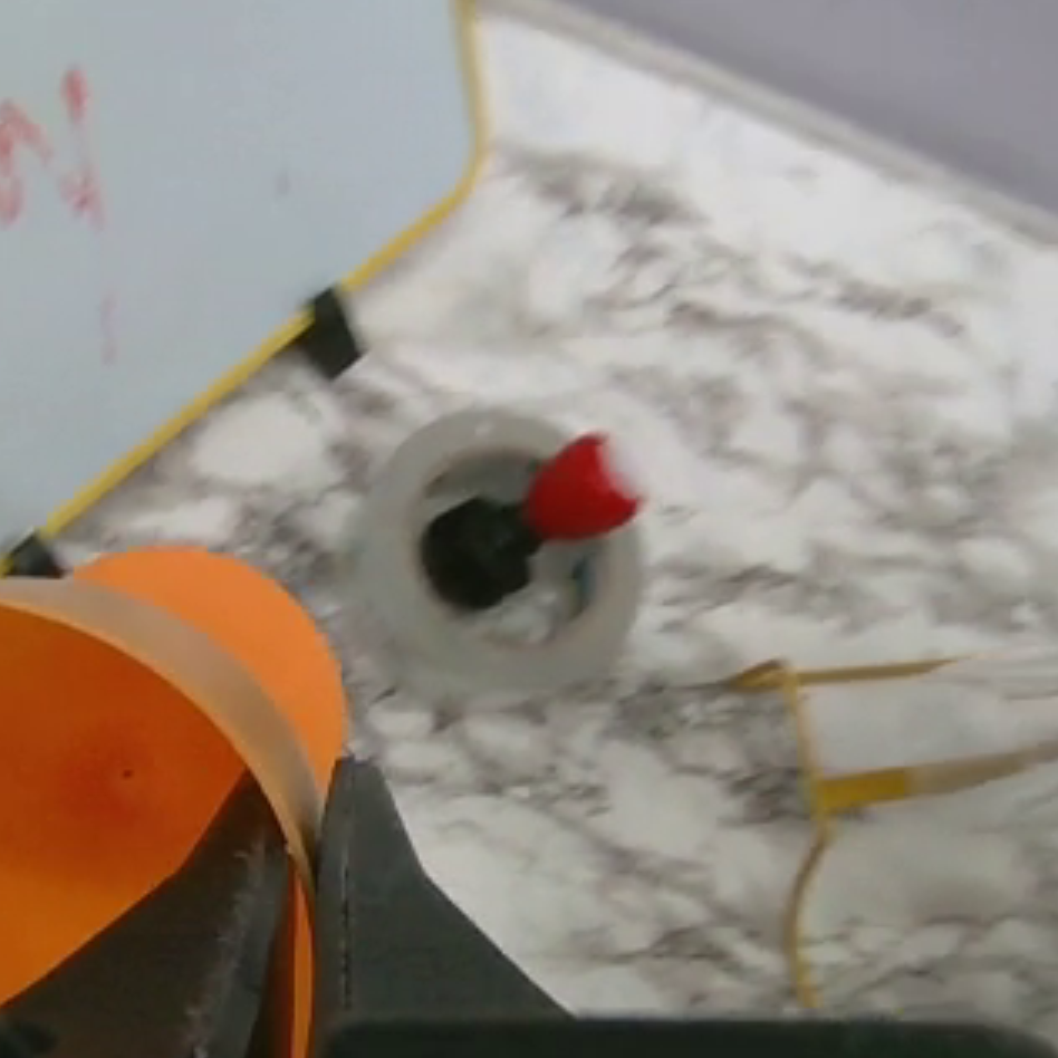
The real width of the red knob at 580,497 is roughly 1.6 in.
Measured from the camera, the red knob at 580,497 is 18.2 in away.
